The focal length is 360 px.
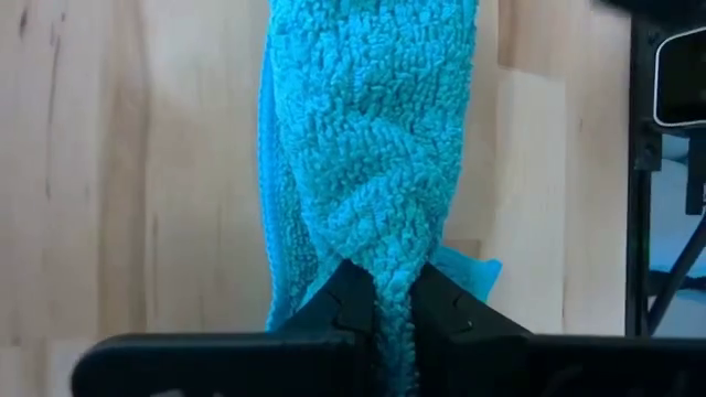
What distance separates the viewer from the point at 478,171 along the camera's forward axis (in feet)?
0.43

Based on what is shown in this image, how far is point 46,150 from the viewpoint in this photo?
0.08 m

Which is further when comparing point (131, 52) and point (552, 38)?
point (552, 38)

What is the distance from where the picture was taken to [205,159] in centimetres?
9.0

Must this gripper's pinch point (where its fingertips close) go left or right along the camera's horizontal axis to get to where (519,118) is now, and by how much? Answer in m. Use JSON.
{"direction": "right", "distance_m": 0.053}

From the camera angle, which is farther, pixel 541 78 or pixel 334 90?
pixel 541 78

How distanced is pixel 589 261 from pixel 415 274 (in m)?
0.12

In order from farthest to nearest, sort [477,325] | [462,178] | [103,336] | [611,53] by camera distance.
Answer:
1. [611,53]
2. [462,178]
3. [103,336]
4. [477,325]

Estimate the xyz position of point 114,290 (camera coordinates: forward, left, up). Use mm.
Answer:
(82, 56, -21)

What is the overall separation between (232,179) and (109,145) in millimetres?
28

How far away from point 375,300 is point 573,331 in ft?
0.43

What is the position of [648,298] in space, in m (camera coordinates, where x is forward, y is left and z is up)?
(0.184, -0.152, -0.050)

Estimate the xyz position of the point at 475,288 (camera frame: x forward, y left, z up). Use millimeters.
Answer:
(131, -44, -32)

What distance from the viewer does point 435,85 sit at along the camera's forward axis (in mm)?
106

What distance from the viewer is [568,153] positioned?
0.15m

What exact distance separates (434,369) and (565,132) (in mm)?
129

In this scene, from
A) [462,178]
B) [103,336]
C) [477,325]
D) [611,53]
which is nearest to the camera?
[477,325]

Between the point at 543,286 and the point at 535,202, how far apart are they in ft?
0.12

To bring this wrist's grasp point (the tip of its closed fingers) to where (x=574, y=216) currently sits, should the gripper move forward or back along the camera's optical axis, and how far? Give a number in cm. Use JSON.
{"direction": "forward", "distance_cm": 4.5}

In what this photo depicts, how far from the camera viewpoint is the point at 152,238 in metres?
0.09

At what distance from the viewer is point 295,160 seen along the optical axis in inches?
3.75

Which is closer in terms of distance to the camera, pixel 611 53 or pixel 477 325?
pixel 477 325

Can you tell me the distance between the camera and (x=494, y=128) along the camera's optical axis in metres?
0.13

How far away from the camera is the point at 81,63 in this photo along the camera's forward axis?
0.257ft

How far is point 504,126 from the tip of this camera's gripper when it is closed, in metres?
0.07

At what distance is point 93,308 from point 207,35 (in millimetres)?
71

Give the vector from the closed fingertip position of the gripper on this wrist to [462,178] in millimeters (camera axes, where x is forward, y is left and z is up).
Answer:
(18, -28, 27)
